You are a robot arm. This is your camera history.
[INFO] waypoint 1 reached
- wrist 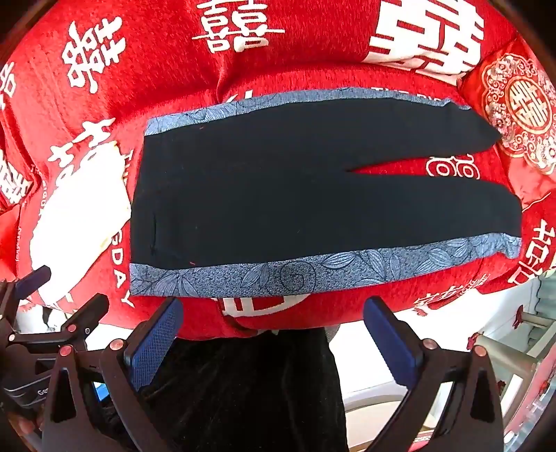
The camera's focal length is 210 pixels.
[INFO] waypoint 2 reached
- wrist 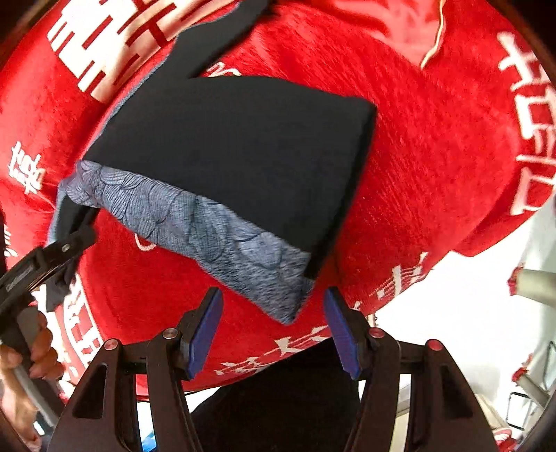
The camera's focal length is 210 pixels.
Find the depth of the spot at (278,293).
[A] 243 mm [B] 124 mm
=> [B] 124 mm
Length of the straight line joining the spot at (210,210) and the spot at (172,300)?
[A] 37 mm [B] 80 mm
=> [B] 80 mm
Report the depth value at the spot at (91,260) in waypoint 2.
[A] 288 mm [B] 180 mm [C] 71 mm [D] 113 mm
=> [B] 180 mm
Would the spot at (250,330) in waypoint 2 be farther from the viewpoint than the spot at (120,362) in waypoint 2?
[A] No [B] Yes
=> [B] Yes
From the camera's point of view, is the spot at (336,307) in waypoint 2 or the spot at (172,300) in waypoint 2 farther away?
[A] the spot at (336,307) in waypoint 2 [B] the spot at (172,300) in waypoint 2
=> [B] the spot at (172,300) in waypoint 2
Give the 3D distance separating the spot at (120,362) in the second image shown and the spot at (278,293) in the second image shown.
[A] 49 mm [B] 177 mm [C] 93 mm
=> [C] 93 mm
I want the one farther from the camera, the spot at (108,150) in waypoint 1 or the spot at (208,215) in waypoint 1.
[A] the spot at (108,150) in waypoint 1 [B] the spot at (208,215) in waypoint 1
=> [A] the spot at (108,150) in waypoint 1
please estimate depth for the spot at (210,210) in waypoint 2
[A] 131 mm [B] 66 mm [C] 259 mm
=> [A] 131 mm
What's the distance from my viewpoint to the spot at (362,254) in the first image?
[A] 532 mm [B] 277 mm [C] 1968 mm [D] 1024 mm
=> [B] 277 mm
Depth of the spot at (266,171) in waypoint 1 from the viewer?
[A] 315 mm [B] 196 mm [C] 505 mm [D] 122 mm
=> [A] 315 mm
